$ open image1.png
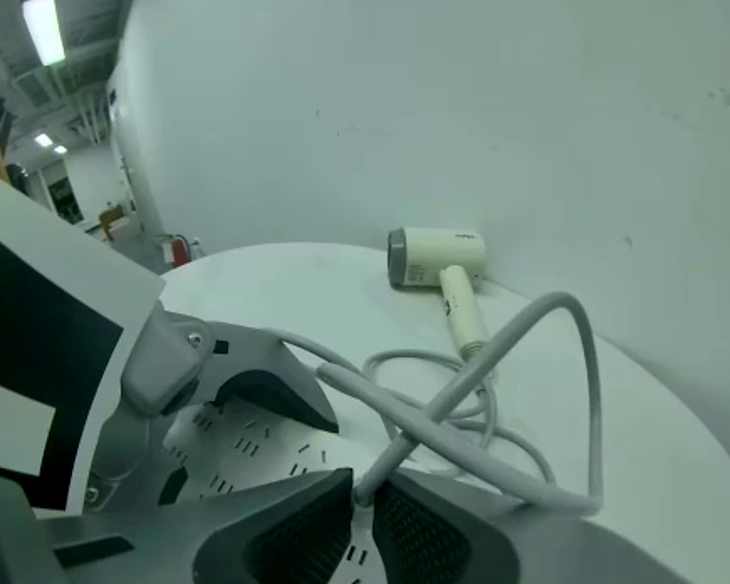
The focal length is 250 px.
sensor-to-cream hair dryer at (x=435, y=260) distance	302 mm
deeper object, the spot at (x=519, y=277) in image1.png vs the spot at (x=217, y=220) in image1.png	The spot at (x=217, y=220) in image1.png
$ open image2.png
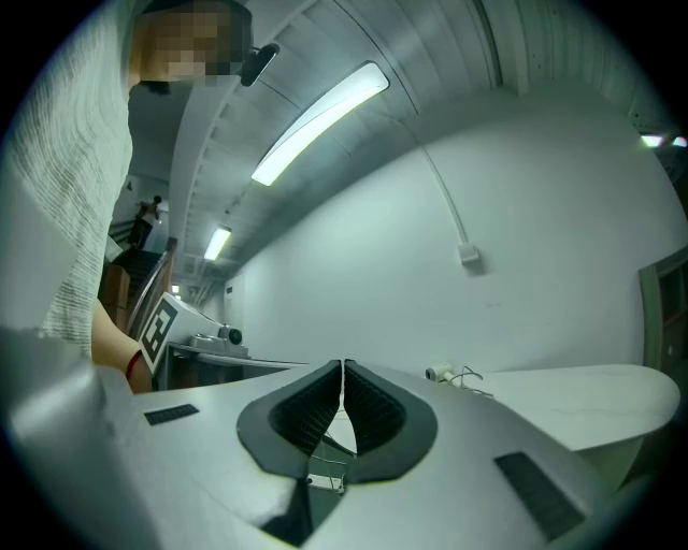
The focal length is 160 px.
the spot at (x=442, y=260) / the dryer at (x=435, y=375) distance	562 mm
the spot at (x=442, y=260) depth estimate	771 mm
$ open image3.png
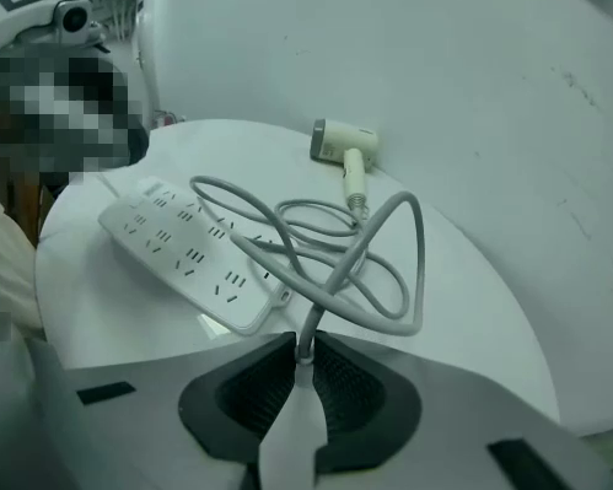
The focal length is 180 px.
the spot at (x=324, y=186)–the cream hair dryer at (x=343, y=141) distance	91 mm
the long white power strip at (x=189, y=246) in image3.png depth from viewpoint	151 mm
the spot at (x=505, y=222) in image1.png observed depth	307 mm
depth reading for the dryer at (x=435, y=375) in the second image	599 mm
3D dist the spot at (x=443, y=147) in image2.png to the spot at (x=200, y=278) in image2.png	4605 mm
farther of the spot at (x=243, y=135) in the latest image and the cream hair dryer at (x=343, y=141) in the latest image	The spot at (x=243, y=135) in the latest image
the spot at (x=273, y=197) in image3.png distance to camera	251 mm
